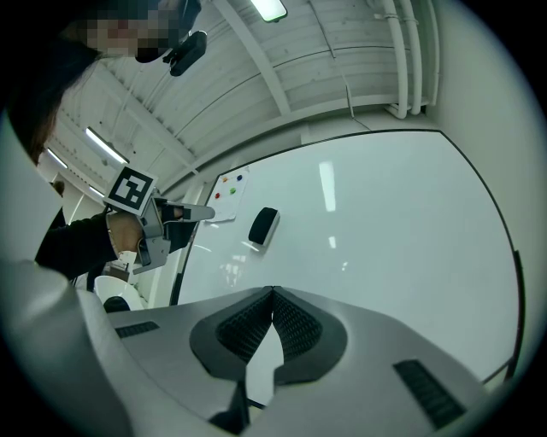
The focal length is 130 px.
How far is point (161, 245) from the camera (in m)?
0.168
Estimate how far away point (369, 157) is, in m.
0.344
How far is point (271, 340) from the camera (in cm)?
22.5
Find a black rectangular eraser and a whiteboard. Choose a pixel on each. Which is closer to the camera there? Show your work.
Black rectangular eraser: pixel (261, 232), depth: about 35.0 cm
Whiteboard: pixel (385, 263), depth: about 21.1 cm
Comparison: 21.1 < 35.0
Answer: whiteboard
